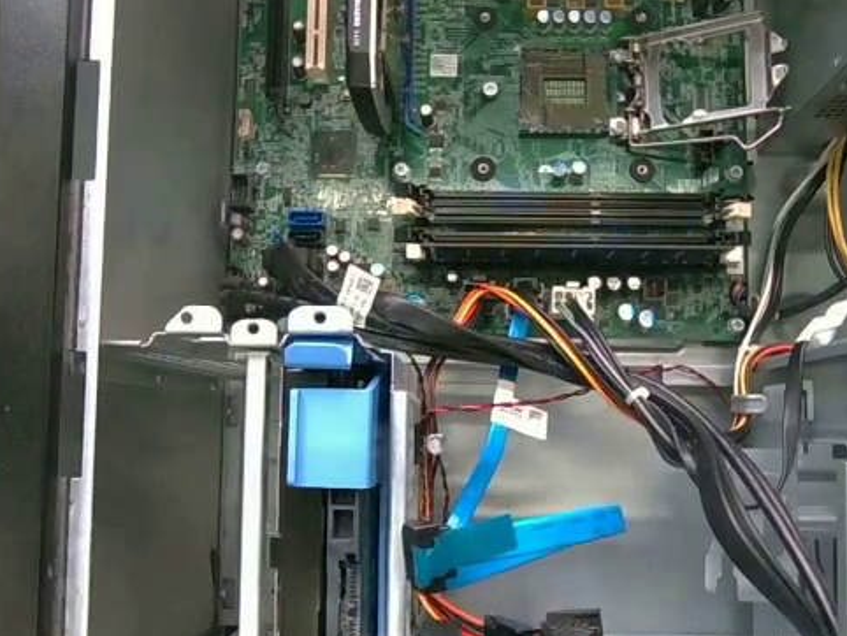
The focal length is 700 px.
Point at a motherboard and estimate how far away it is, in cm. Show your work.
Location: (436, 113)
Edge pixels: (234, 151), (745, 151)
Span in the image = 745 − 234 = 511 px
Actual span ≈ 24.2 cm
Distance from the camera = focal length × actual span ÷ span in the image = 700 × 24.2 ÷ 511 = 33.2 cm
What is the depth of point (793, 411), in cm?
25.5
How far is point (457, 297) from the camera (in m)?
0.326
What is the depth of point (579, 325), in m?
0.282
